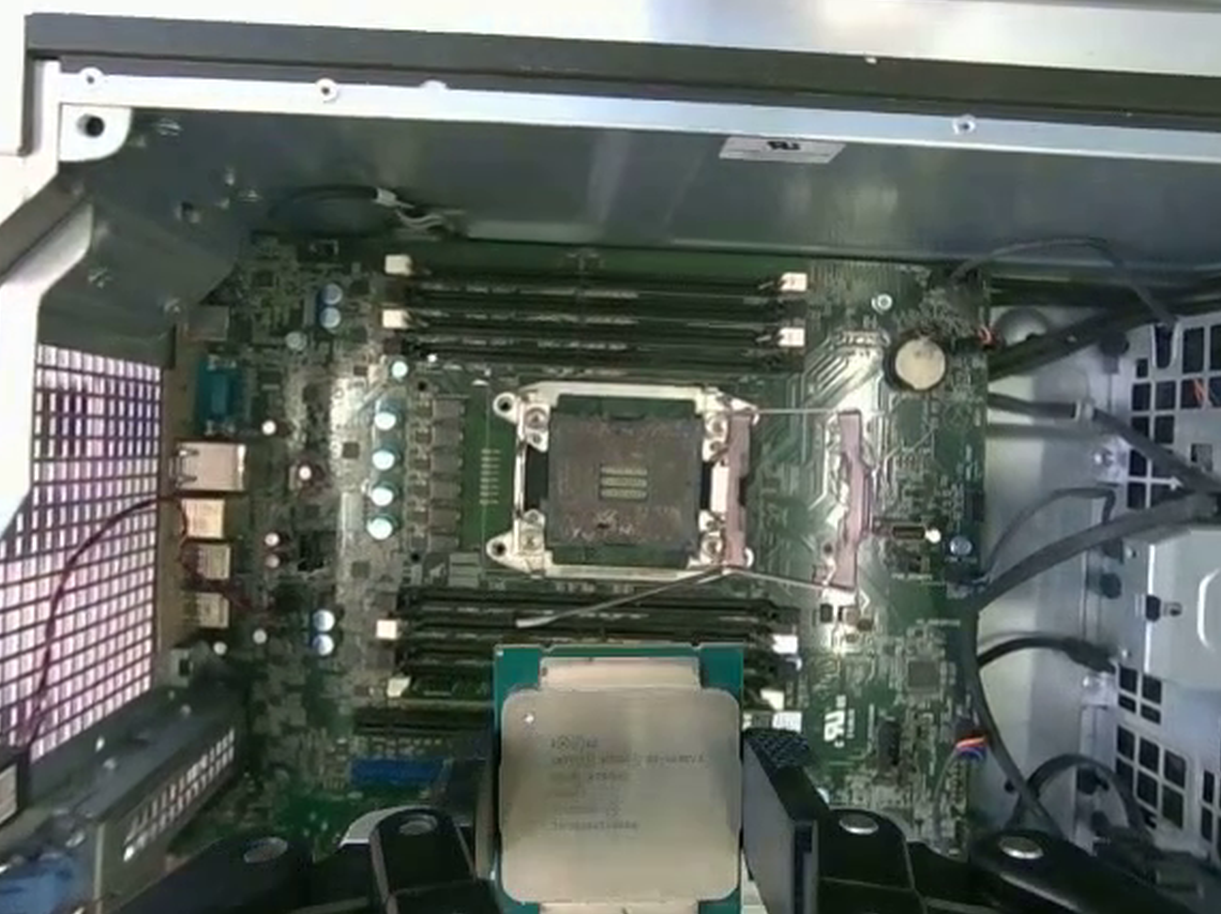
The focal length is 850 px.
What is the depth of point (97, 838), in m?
0.220
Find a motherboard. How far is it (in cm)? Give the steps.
Location: (502, 442)
Edges: (204, 543), (977, 543)
Size in the image = 977 - 204 = 773 px
Real size: about 29.8 cm
Distance from the camera = focal length * real size / size in the image = 850 * 29.8 / 773 = 32.8 cm
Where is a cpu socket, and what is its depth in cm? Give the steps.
Location: (630, 469)
Edges: (515, 477), (740, 486)
Size in the image = sqrt((740 - 515)^2 + (486 - 477)^2) = 225 px
Real size: about 8.7 cm
Distance from the camera = focal length * real size / size in the image = 850 * 8.7 / 225 = 32.9 cm
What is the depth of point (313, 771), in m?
0.330
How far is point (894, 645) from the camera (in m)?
0.336
